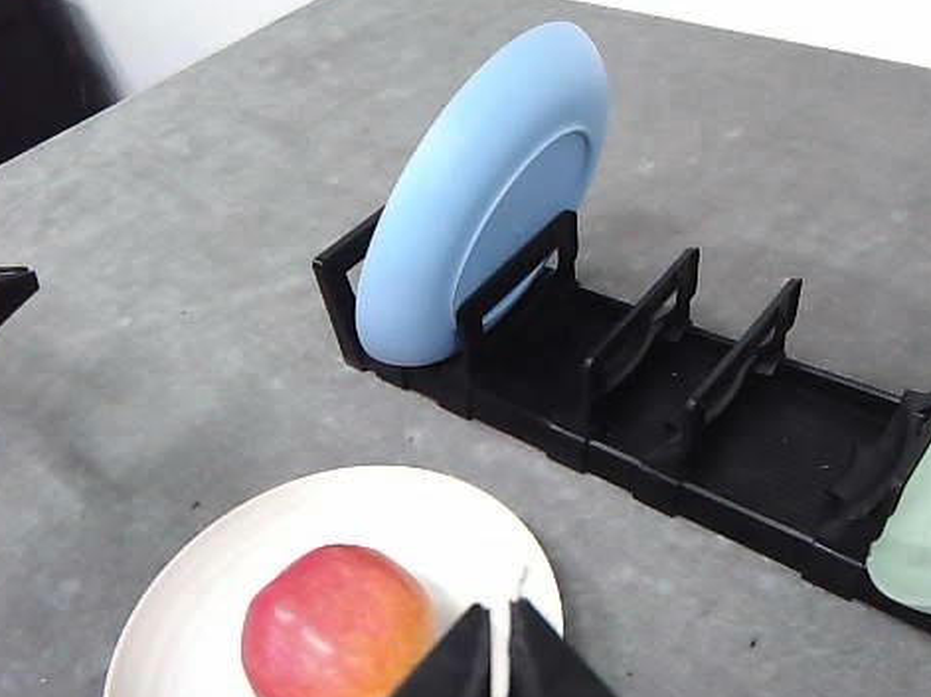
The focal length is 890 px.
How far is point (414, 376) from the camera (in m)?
0.527
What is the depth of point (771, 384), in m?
0.493
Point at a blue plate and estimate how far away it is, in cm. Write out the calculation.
Position in the image: (505, 158)
Edges: (360, 335), (597, 55)
Span in pixels = √((597 - 360)² + (335 - 55)²) = 367 px
Actual span ≈ 18.3 cm
Distance from the camera = focal length × actual span / span in pixels = 890 × 18.3 / 367 = 44.4 cm
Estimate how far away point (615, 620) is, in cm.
41.3
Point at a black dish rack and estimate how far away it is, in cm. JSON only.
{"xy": [785, 455], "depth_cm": 45.9}
